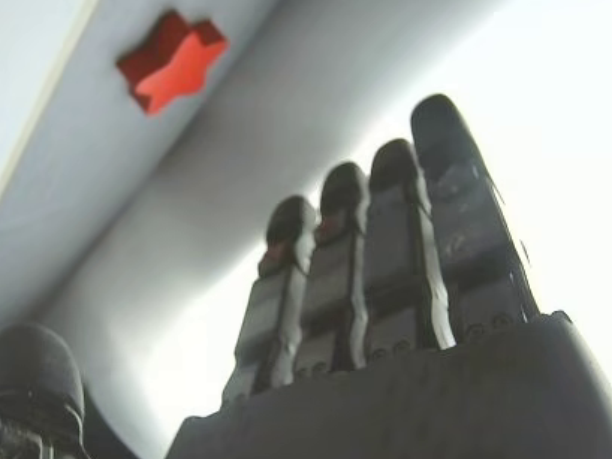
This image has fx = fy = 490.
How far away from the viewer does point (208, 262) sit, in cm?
43.4 centimetres
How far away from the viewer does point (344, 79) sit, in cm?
34.7 centimetres
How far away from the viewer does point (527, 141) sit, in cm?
33.0 centimetres
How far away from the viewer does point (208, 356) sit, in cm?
45.9 centimetres
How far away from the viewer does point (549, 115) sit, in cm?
32.0 centimetres
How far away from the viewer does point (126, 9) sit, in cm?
22.9 centimetres
